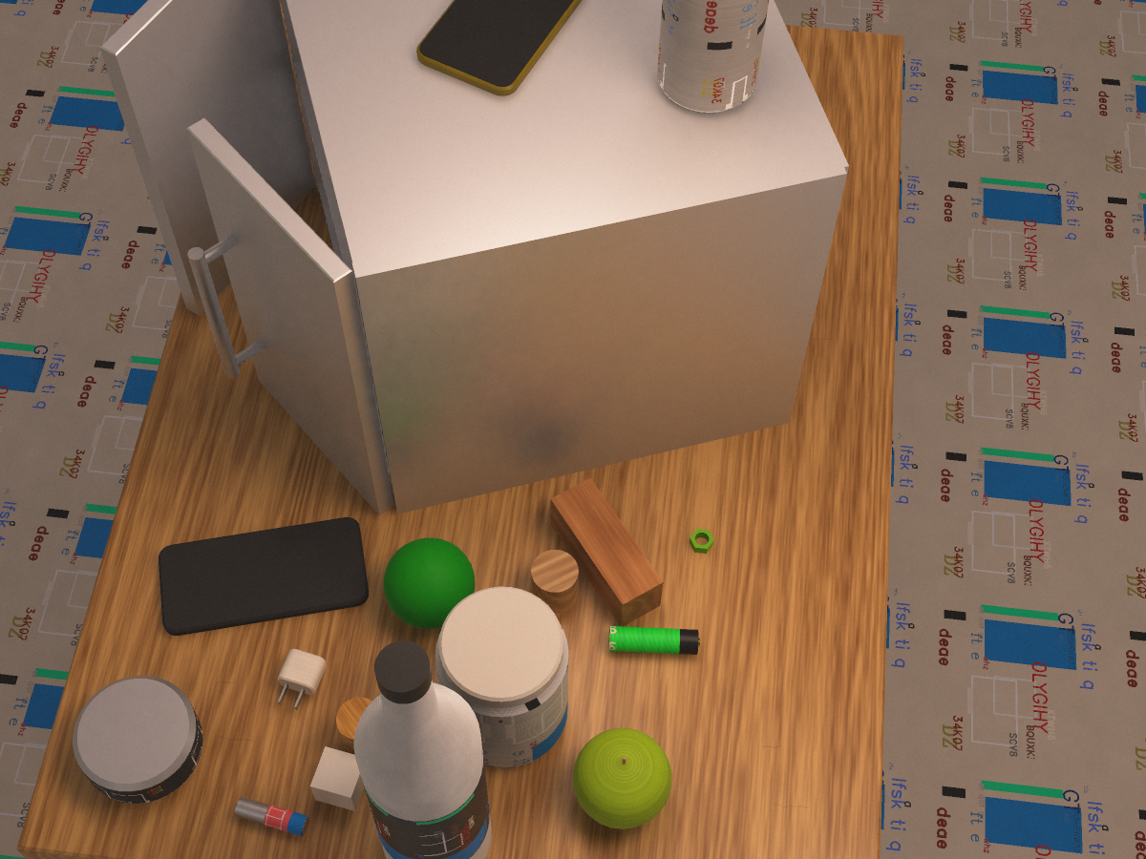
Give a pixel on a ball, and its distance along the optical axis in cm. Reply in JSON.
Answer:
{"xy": [427, 581], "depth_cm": 119.5}

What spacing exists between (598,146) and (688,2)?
114 mm

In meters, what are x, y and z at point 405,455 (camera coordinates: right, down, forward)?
(-0.122, 0.019, 1.223)

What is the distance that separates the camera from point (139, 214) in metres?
2.472

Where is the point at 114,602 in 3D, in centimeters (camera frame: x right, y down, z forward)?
(-34.2, 12.9, 125.5)

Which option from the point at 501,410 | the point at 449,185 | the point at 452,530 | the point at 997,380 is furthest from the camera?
the point at 997,380

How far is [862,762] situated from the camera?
3.924 feet

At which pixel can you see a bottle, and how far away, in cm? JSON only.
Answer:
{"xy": [422, 763], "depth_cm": 96.9}

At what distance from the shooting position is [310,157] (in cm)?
147.4

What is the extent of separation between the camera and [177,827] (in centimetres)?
116.9

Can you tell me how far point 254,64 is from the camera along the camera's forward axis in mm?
1276

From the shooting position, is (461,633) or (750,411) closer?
(461,633)

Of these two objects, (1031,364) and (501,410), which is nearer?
(501,410)

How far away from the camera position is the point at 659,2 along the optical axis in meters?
1.148

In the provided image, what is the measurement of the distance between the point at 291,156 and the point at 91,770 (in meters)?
0.528

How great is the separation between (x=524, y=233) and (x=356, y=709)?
35.9 centimetres

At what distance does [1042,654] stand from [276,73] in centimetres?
129.0

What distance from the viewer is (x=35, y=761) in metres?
2.046

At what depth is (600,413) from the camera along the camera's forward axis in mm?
1247
